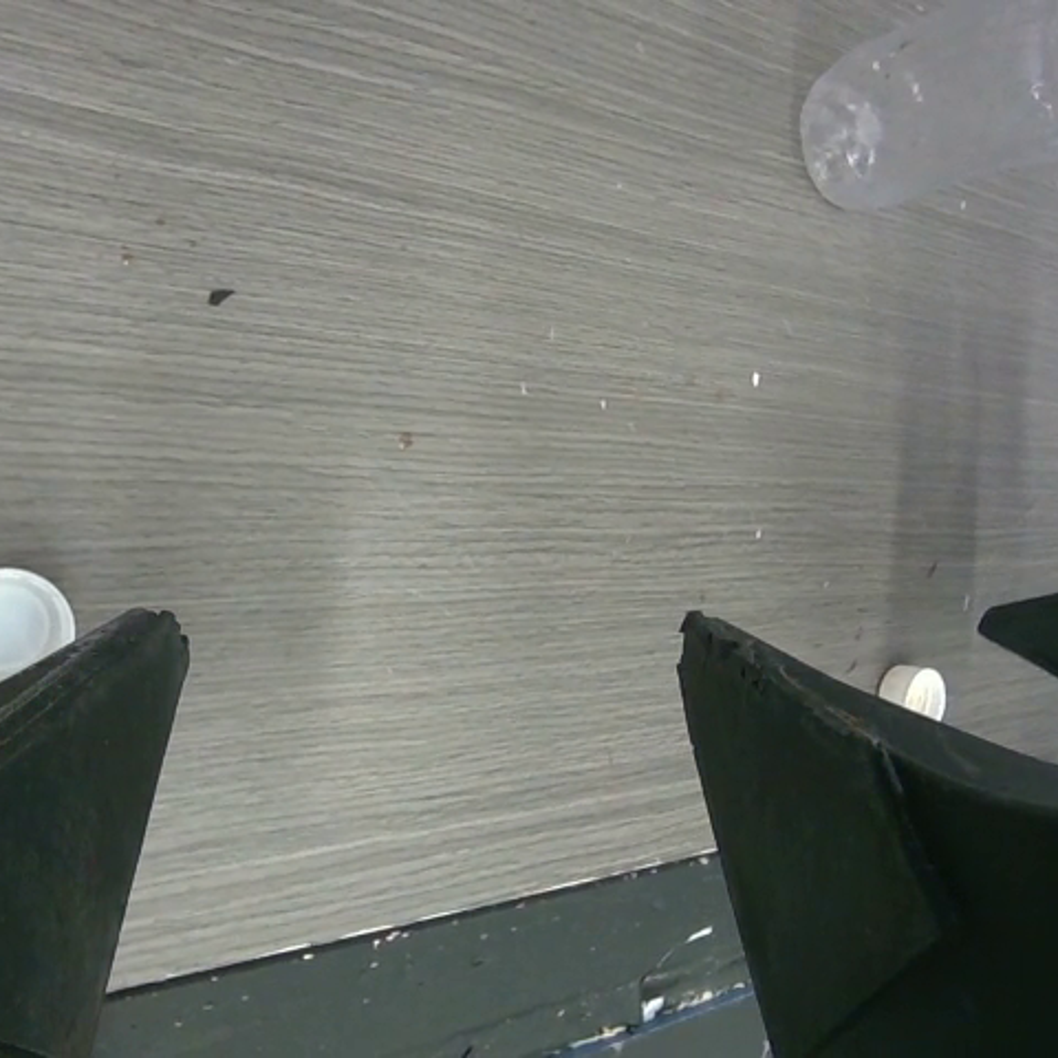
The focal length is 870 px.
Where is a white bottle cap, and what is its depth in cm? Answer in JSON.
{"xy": [913, 688], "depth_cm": 38.7}
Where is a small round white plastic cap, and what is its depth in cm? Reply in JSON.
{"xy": [1, 618], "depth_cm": 20.0}
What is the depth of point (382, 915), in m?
0.270
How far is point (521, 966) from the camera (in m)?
0.298
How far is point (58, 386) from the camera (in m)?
0.218
